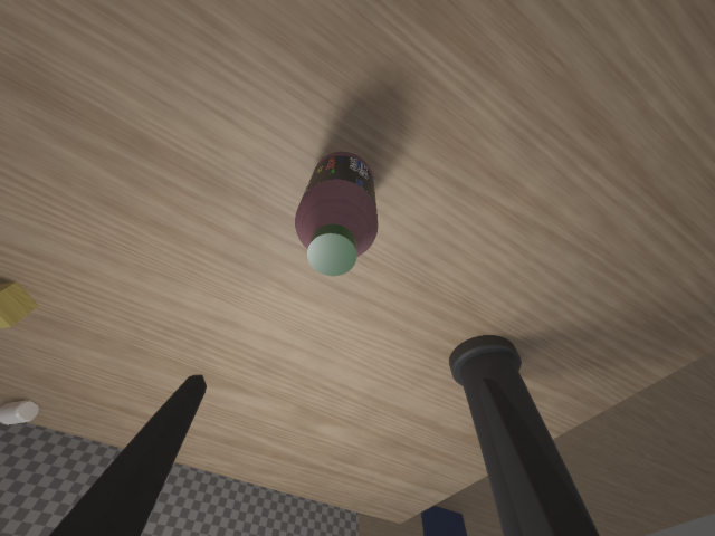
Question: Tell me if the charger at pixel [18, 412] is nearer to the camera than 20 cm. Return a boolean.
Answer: false

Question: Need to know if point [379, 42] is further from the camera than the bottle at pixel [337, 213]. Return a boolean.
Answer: true

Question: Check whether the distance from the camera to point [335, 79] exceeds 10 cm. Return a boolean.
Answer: true

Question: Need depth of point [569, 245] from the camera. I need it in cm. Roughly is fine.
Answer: 34 cm

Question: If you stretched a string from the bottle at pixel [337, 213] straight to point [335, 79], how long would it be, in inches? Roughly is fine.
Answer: 5 in

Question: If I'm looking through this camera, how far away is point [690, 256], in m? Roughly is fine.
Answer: 0.34 m

